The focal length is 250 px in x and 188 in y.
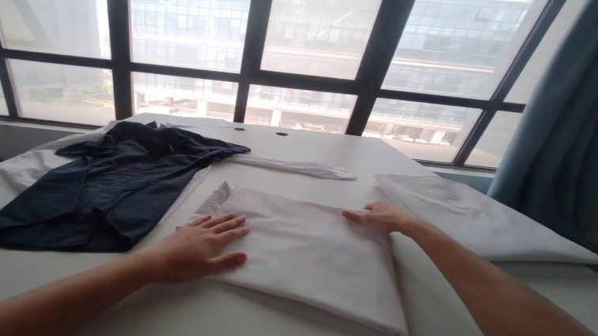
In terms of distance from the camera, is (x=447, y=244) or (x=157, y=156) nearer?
(x=447, y=244)

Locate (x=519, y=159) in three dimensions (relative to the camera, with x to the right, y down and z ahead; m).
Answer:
(1.344, -0.109, 1.872)

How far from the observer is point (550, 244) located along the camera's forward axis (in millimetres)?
598

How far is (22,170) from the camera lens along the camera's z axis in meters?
0.459

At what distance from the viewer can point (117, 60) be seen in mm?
1302

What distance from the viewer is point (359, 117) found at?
184.0 centimetres

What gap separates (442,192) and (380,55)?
1277 mm

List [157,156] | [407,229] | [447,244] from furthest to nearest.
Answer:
[157,156], [407,229], [447,244]

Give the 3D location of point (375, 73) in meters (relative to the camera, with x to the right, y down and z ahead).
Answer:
(0.470, -0.804, 1.597)

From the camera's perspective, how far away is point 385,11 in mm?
1409

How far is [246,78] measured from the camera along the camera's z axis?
1.445 m

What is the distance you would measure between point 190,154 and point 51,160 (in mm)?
332

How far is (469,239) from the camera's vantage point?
0.560 m

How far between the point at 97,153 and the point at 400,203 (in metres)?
0.773

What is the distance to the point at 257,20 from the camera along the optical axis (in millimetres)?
1287

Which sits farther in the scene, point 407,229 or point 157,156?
point 157,156

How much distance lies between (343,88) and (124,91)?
58.98 inches

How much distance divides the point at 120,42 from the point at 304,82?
1193 millimetres

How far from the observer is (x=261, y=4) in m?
1.267

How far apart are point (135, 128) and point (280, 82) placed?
1.047 m

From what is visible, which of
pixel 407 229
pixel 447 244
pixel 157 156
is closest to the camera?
pixel 447 244

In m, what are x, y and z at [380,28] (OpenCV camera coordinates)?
(0.479, -1.100, 1.452)
